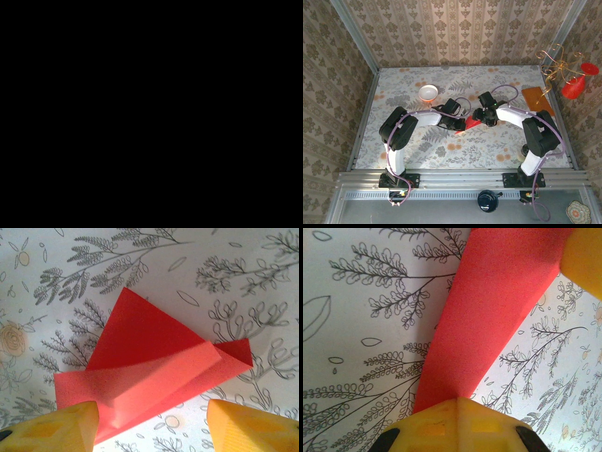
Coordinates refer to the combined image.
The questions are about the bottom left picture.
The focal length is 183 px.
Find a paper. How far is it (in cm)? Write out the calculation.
Position in the image: (149, 363)
Edges: (117, 301), (170, 408)
Span in pixels = √((170 − 117)² + (408 − 301)²) = 119 px
Physical span ≈ 7.4 cm
Depth = focal length × physical span / span in pixels = 183 × 7.4 / 119 = 11.4 cm
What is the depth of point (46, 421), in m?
0.071
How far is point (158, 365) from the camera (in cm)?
10.7
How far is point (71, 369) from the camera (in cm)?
13.3
